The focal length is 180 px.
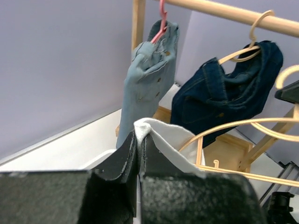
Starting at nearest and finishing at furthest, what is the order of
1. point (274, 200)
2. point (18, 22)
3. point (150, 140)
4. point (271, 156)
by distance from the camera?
point (150, 140), point (18, 22), point (274, 200), point (271, 156)

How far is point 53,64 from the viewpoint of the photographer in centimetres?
63.0

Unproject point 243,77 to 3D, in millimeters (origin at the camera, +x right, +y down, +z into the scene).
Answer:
(240, -93, 461)

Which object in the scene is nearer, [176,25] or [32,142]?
[176,25]

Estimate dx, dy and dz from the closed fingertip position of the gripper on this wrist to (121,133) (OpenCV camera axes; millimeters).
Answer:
(-84, 47, 450)

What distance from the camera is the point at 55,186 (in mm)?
32

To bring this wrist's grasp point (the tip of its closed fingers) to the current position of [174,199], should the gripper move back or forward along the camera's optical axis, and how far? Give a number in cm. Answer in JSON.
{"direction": "back", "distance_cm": 11.8}

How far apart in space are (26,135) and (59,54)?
36.8 cm

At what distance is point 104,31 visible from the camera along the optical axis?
68.1cm

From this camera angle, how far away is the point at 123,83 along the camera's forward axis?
925mm

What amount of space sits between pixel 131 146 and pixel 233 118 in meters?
0.446

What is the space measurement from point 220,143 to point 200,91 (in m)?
0.502

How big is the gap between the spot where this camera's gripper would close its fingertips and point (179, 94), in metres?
0.345

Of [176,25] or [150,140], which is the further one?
[176,25]

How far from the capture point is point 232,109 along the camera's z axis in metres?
0.449

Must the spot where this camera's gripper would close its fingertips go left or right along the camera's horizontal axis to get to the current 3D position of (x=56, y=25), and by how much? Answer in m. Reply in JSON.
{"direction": "left", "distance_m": 0.278}

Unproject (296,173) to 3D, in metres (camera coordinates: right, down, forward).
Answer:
(0.647, 0.261, 0.792)

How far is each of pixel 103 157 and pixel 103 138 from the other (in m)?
0.257

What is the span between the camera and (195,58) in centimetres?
100.0

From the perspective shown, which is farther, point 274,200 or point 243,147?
point 243,147

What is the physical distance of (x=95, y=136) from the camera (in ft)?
2.726

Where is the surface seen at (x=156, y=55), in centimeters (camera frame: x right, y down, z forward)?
(2.4, -16.8, 53.0)

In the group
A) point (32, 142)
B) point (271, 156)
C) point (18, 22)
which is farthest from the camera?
point (271, 156)

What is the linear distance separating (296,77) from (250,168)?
1.262ft

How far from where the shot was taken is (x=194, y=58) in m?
1.004

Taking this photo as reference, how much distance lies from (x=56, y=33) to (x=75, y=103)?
1.019 ft

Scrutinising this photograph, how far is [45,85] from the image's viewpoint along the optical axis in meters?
0.659
